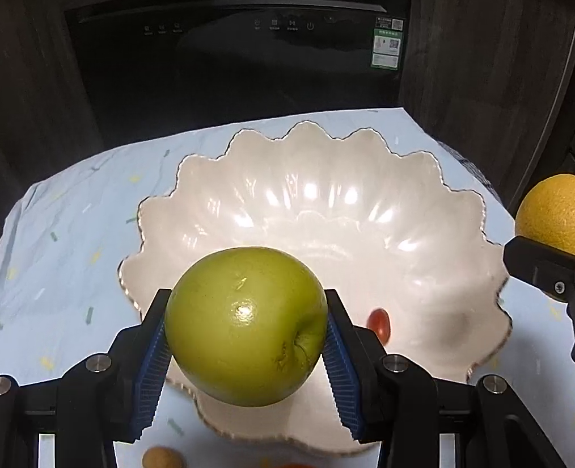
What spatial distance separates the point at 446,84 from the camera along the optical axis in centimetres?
49.3

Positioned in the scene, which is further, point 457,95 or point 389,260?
point 457,95

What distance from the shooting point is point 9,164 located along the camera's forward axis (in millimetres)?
447

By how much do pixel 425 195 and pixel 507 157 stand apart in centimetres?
42.3

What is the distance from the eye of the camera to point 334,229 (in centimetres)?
32.2

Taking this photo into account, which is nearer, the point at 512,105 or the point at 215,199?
the point at 215,199

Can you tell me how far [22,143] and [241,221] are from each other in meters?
0.477

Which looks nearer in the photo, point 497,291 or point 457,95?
point 497,291

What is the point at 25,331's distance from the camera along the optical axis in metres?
0.230

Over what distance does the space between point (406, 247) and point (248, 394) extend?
0.827ft

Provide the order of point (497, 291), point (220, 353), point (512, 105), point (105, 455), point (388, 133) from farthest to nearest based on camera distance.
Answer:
point (512, 105), point (388, 133), point (497, 291), point (220, 353), point (105, 455)

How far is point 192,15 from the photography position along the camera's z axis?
45.2cm

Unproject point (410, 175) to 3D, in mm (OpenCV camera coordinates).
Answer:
(116, -53, 308)

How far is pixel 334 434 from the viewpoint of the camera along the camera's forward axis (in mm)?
170

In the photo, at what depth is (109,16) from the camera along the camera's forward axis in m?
0.450

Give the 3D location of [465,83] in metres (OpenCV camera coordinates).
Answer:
(0.303, -0.237, 0.484)

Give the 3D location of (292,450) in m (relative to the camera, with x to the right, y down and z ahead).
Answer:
(0.008, 0.144, 0.201)

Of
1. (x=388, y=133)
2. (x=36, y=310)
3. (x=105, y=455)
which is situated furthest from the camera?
(x=388, y=133)

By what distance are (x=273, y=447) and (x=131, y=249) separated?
8.47 inches

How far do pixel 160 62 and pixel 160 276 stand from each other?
1.467 ft

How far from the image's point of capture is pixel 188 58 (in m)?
0.513

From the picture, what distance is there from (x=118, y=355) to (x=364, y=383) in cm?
5.9

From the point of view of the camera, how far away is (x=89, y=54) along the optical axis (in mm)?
506
